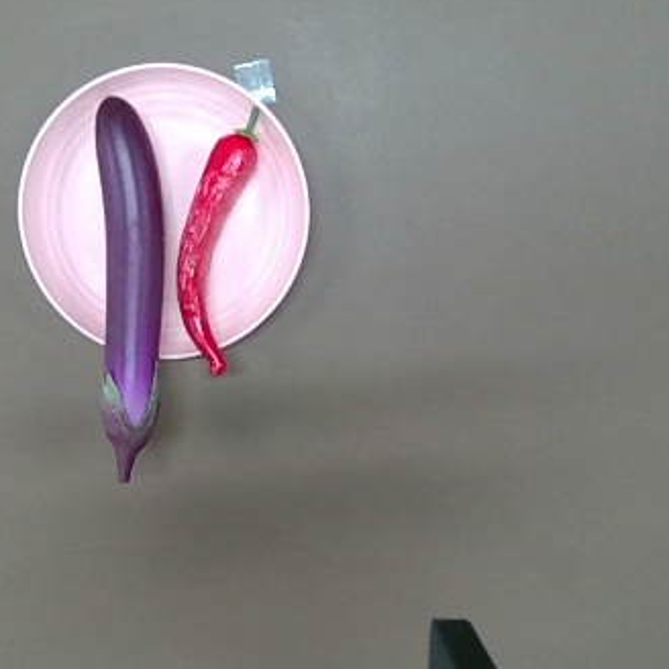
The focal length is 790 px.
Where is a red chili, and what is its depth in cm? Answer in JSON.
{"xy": [231, 164], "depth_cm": 51.8}
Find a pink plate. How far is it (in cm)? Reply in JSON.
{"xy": [186, 105], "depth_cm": 53.6}
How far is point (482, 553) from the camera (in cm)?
58.1
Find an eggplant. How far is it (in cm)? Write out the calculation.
Position in the image: (127, 164)
Edge pixels: (128, 102), (136, 453)
Size in pixels = sqrt((136 - 128)^2 + (453 - 102)^2) = 351 px
Actual size ≈ 22.9 cm
Depth = focal length * actual size / size in pixels = 790 * 22.9 / 351 = 51.5 cm
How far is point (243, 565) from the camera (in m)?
0.59
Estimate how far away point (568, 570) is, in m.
0.58
